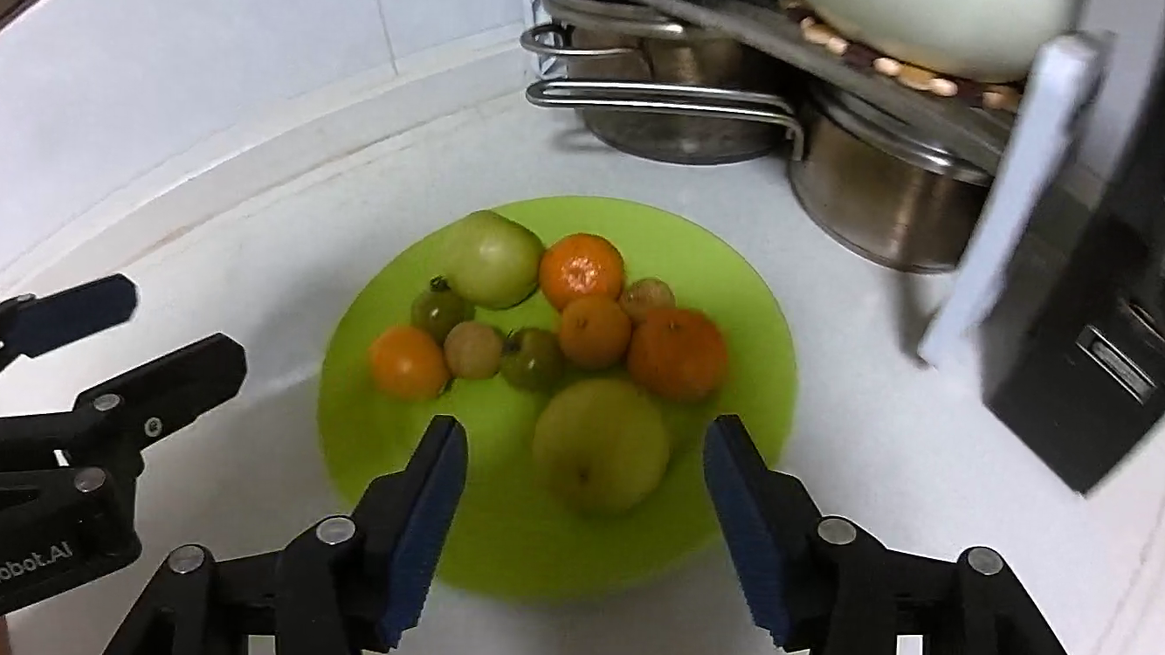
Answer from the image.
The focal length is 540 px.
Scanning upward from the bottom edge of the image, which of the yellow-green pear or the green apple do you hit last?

The green apple

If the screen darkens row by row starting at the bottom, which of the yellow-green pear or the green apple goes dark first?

The yellow-green pear

